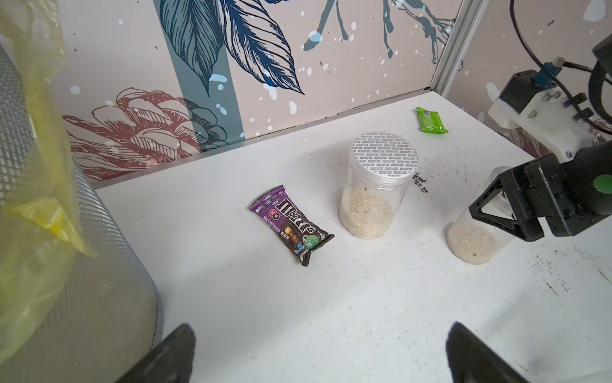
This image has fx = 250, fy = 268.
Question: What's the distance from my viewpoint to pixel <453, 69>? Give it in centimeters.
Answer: Pixel <453, 69> sits about 66.6 cm away.

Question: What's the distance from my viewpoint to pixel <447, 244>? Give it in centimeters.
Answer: Pixel <447, 244> sits about 37.3 cm away.

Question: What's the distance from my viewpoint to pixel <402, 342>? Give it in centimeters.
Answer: Pixel <402, 342> sits about 28.7 cm away.

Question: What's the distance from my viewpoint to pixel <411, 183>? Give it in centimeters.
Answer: Pixel <411, 183> sits about 44.8 cm away.

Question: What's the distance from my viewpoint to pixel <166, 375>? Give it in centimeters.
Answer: Pixel <166, 375> sits about 8.2 cm away.

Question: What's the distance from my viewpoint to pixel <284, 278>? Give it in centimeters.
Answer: Pixel <284, 278> sits about 33.1 cm away.

